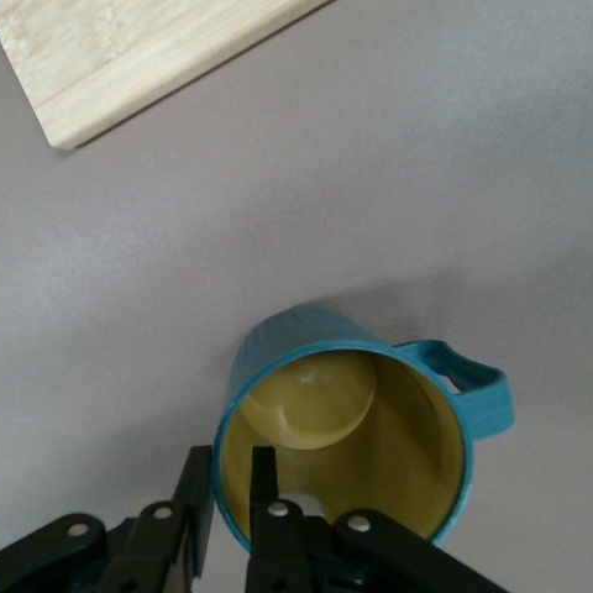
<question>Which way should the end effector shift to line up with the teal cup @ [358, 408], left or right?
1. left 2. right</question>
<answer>2.</answer>
